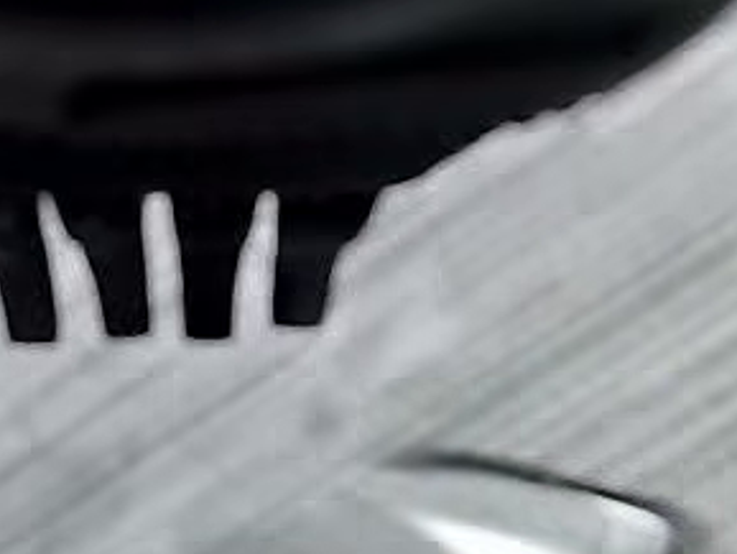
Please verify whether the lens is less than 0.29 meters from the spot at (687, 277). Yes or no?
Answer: no
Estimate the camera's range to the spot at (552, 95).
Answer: 0.081 meters
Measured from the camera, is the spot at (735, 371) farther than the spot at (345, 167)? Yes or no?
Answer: yes
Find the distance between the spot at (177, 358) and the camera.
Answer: 0.713 meters
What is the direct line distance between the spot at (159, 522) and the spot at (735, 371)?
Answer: 0.505 meters
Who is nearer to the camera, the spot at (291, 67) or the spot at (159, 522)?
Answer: the spot at (291, 67)
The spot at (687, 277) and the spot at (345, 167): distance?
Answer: 0.685 meters
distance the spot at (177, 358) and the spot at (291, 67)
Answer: 0.676 meters
